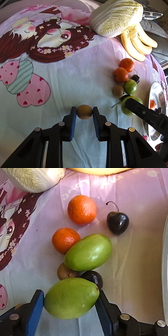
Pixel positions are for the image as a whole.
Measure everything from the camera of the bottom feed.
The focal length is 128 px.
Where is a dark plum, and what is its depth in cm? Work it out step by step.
Pixel: (93, 277)
Endpoints: (84, 272), (103, 284)
Size in the image = √((103 − 84)² + (284 − 272)²) = 22 px
Physical size ≈ 2.4 cm
Depth = focal length × physical size ÷ size in the image = 128 × 2.4 ÷ 22 = 14.0 cm
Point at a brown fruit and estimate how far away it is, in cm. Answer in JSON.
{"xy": [65, 272], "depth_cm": 14.7}
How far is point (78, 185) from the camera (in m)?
0.19
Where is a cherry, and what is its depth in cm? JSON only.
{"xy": [117, 222], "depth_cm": 13.3}
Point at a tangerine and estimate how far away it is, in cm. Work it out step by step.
Pixel: (65, 240)
Endpoints: (54, 248), (73, 230)
Size in the image = √((73 − 54)² + (248 − 230)²) = 26 px
Physical size ≈ 3.3 cm
Depth = focal length × physical size ÷ size in the image = 128 × 3.3 ÷ 26 = 16.2 cm
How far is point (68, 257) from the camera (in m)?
0.13
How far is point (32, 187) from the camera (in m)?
0.21
